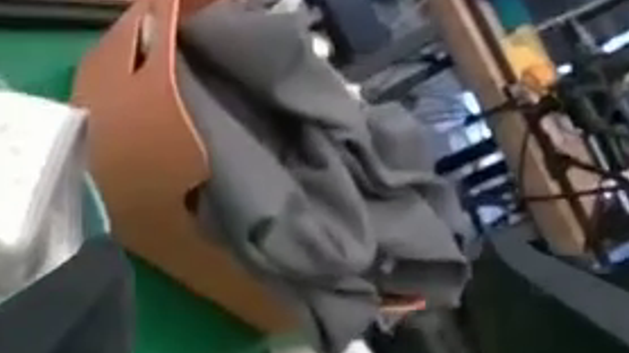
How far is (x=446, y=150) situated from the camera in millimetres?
2862

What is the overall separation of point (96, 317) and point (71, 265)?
0.01 metres

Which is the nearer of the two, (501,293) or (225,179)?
(501,293)

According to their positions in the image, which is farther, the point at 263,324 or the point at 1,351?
the point at 263,324

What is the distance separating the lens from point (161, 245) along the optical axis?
45.0cm

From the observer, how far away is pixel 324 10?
7.480 feet

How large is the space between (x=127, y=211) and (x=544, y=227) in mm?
1686

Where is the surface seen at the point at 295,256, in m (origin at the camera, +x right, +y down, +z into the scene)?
(-0.012, 0.045, 0.417)

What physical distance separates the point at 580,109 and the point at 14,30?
5.949 ft

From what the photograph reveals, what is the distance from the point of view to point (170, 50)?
0.39 m

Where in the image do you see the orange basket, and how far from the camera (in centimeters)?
(159, 161), 39.2 centimeters

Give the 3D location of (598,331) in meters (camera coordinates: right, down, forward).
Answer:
(0.028, 0.015, 0.078)

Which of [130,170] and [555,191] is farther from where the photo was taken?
[555,191]

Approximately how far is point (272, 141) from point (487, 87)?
5.162 feet

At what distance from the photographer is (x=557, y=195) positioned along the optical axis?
194.9 cm

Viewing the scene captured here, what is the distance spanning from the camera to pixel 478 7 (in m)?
2.15

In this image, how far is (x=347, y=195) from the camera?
456 mm

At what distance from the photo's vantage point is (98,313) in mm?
82
